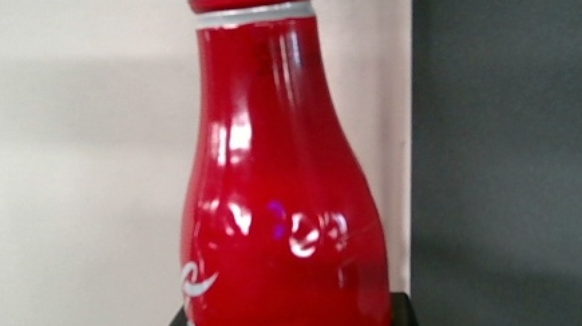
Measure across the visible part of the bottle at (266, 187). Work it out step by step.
Physical span ≈ 4.2 cm
Edges: (188, 194), (365, 180)
Span in pixels = √((365 - 188)² + (194 - 180)²) = 178 px
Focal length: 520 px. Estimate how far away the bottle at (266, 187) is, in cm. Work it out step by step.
Depth = focal length · physical span / span in pixels = 520 · 4.2 / 178 = 12.3 cm
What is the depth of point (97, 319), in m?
0.22
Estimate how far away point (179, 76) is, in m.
0.19
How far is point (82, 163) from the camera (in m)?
0.20
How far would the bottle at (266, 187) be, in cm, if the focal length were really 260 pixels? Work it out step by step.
Depth = focal length · physical span / span in pixels = 260 · 4.2 / 178 = 6.1 cm
